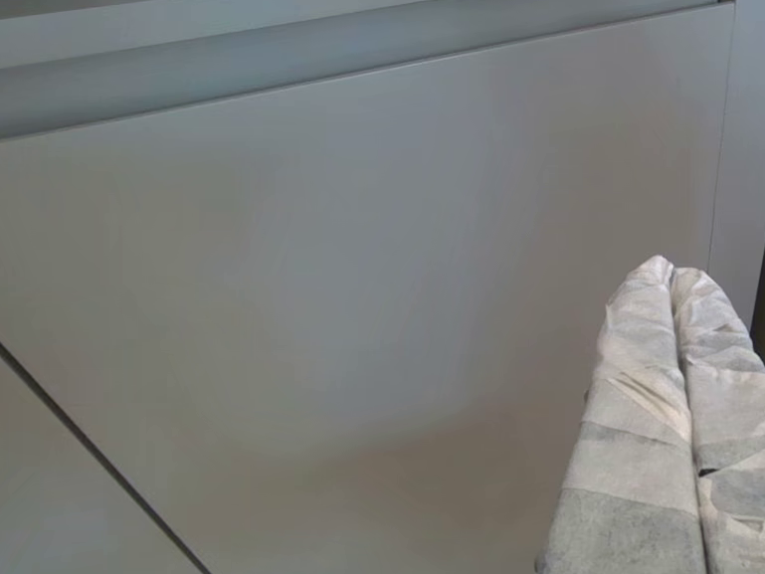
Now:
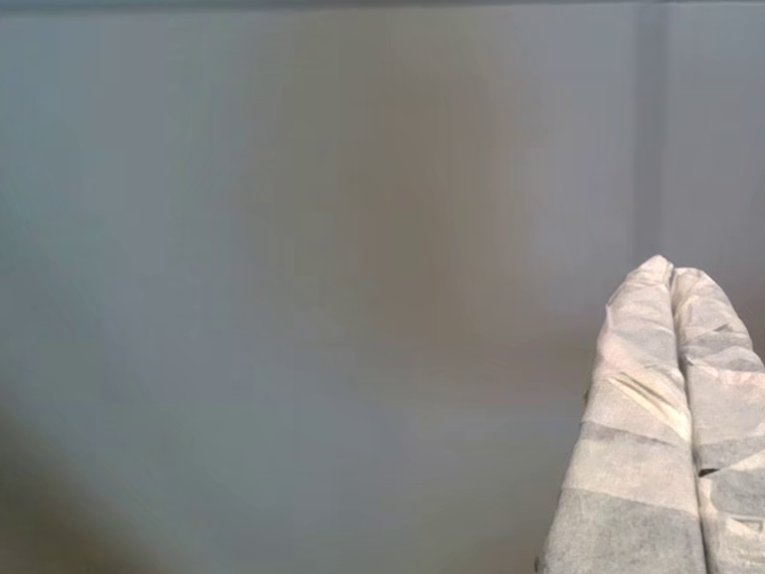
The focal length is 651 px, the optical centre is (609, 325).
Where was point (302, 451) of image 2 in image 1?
out of view
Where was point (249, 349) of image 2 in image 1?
out of view
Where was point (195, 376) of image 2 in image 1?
out of view
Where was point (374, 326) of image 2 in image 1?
out of view
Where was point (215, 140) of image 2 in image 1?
out of view
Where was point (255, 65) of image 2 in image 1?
out of view
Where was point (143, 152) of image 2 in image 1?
out of view
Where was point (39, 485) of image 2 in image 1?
out of view
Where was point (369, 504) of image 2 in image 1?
out of view
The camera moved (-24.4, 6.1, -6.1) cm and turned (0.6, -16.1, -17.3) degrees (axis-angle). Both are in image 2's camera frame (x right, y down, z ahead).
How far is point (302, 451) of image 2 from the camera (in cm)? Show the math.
Same point in image 1: out of view, so can't triangulate
Depth: about 68.7 cm
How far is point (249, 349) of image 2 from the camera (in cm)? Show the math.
Same point in image 1: out of view, so can't triangulate
Depth: about 58.6 cm
